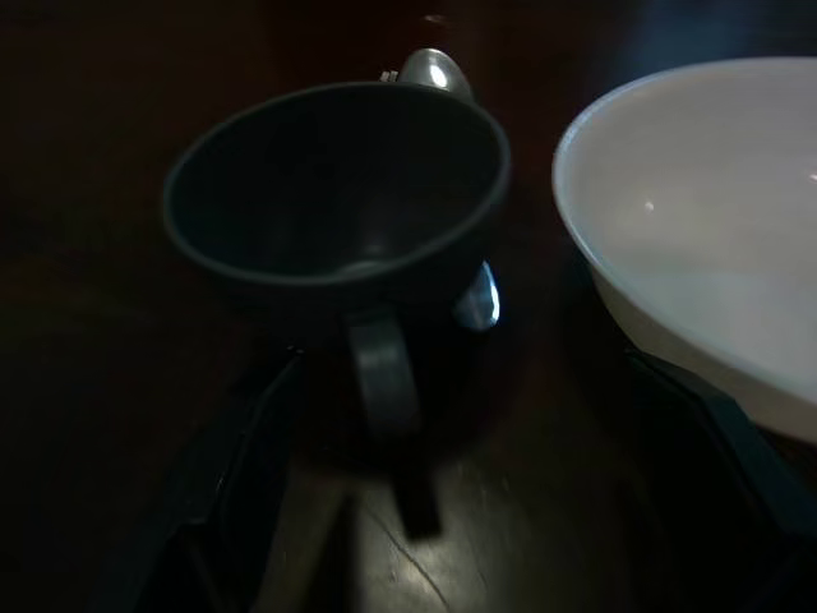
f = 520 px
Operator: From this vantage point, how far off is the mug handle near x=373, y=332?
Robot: The estimated depth of the mug handle near x=373, y=332 from the camera is 0.106 m.
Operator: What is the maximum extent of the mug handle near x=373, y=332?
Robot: At full length, the mug handle near x=373, y=332 measures close to 0.026 m.
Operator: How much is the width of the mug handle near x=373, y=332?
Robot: The span of the mug handle near x=373, y=332 from edge to edge is 0.010 m.
